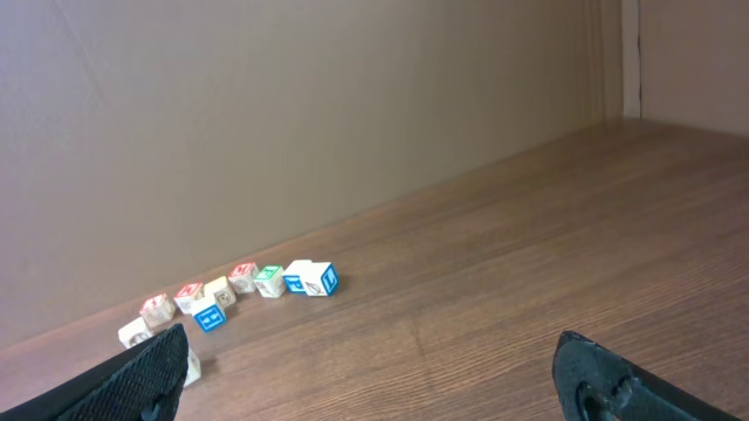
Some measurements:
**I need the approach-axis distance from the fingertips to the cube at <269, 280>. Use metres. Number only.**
0.328

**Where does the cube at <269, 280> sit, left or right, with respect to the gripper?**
left

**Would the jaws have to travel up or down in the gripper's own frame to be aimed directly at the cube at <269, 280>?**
down

